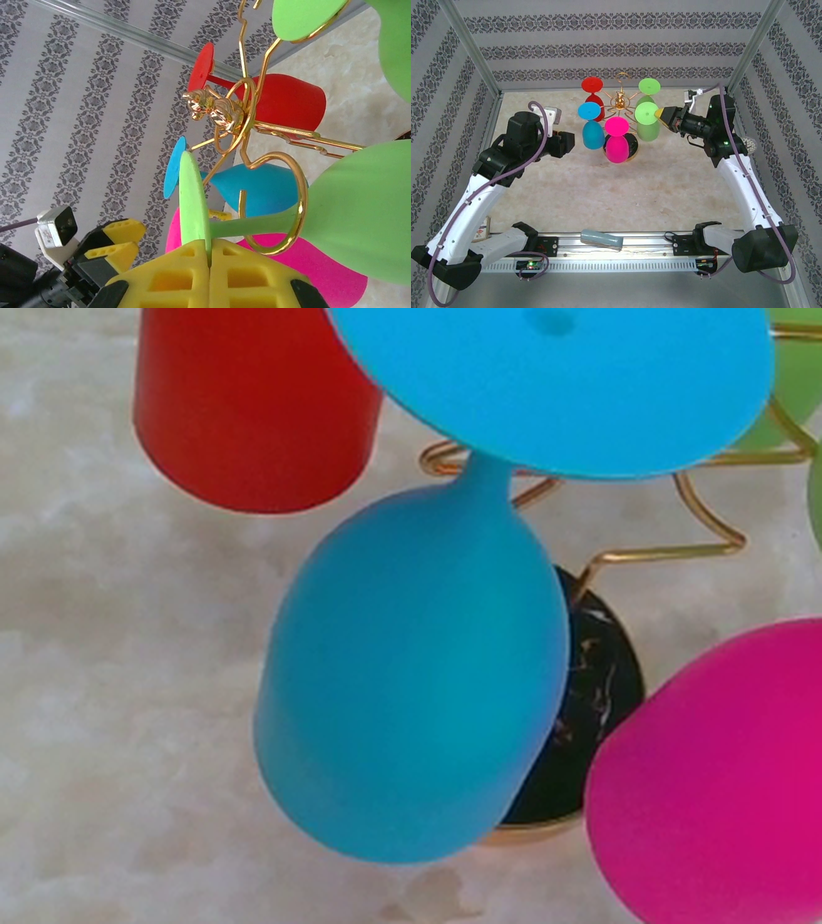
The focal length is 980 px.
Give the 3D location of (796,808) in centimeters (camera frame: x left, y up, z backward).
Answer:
(-9.0, -4.5, -22.4)

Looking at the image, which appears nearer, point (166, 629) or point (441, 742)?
point (441, 742)

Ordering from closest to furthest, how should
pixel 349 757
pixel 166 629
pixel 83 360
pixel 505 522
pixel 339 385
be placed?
pixel 505 522 → pixel 349 757 → pixel 339 385 → pixel 166 629 → pixel 83 360

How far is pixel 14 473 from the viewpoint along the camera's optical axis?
48.3 centimetres

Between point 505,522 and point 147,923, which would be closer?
point 505,522

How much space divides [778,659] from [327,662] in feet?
0.359

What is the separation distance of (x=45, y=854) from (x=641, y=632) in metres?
0.309

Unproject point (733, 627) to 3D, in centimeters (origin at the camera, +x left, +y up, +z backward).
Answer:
(-17.7, -0.6, -53.1)

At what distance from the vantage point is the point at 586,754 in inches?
17.63

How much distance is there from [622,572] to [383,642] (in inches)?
13.51

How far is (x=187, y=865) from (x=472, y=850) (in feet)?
0.408

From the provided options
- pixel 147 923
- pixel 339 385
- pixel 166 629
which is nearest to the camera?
pixel 339 385

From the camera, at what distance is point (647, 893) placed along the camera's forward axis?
0.885 feet

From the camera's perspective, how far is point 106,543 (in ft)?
1.557

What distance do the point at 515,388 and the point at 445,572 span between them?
64 mm

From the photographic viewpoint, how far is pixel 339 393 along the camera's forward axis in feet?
0.987

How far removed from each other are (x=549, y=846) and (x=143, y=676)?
20.0cm

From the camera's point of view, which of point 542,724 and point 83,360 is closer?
point 542,724

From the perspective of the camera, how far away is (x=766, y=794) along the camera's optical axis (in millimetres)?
227

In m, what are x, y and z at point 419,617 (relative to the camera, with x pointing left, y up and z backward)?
(-0.002, 0.000, -0.210)

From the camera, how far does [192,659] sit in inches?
17.83

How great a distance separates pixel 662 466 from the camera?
0.141 metres

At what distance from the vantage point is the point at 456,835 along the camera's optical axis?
0.836ft
